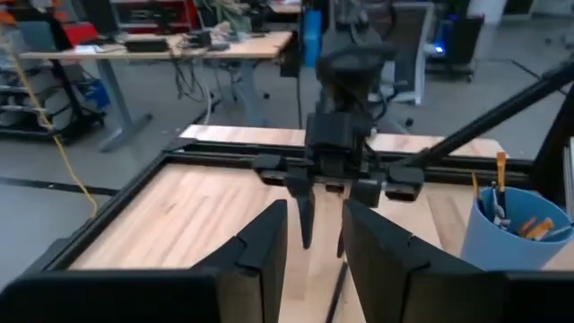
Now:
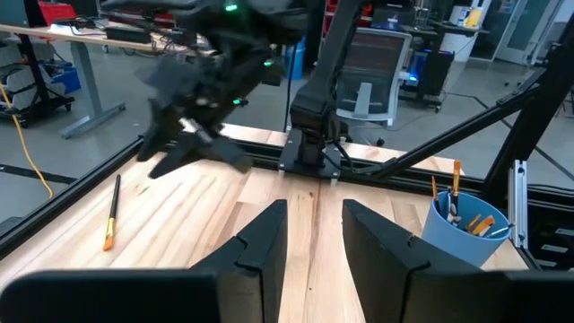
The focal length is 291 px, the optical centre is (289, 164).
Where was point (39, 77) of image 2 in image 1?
[73, 97]
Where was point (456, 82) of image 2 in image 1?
[489, 46]
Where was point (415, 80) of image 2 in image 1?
[442, 51]
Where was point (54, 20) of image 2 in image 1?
[78, 41]
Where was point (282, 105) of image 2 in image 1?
[302, 96]
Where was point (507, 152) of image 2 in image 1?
[560, 129]
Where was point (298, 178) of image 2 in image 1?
[323, 179]
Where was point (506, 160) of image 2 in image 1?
[559, 137]
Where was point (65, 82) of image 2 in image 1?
[95, 98]
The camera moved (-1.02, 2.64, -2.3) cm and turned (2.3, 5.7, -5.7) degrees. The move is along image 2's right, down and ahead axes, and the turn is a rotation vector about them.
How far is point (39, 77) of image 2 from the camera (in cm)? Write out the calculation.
Match in image 1: (73, 97)
Lens distortion: small
With the camera's turn undone = (73, 97) rotated by (-2.3, -5.7, 5.7) degrees = (35, 80)
Shift in x = 35 - 39 = -4 px, too small to triangulate
Depth ≈ 234.9 cm
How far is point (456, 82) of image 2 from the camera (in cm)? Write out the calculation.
Match in image 1: (489, 46)
Lens distortion: small
With the camera's turn undone = (489, 46) rotated by (-2.3, -5.7, 5.7) degrees = (456, 83)
Shift in y = 83 - 82 = 1 px, too small to triangulate
Depth ≈ 483.2 cm
